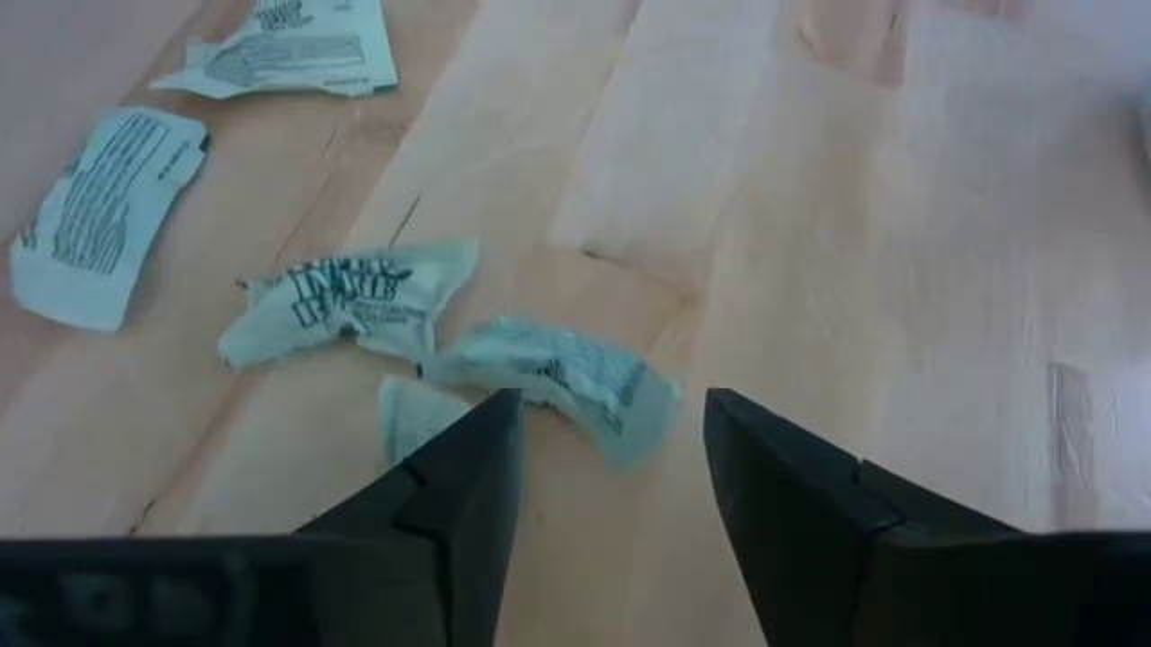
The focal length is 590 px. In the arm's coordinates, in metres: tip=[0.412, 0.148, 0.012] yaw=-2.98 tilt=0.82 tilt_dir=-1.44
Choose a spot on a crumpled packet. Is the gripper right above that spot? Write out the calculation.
Crumpled packet: pixel (558, 374)
Spot straight below the gripper: (623, 433)
Offset right in the image ≈ -0.013 m
Offset up in the image ≈ 0.011 m
Image right, in the arm's axes = (cos(yaw), sin(yaw)) = (cos(-2.98), sin(-2.98)) = (-0.987, -0.161)
Image up, in the arm's axes = (-sin(yaw), cos(yaw)) = (0.161, -0.987)
Move = offset right × image right + offset up × image up = -0.013 × (-0.987, -0.161) + 0.011 × (0.161, -0.987) = (0.015, -0.009) m
New position = tip + move = (0.412, 0.148) + (0.015, -0.009) = (0.427, 0.139) m
Distance to move = √(0.015² + (-0.009)²) = 0.017 m
Lined up (within 0.02 m)? 0.017 < 0.02, so yes
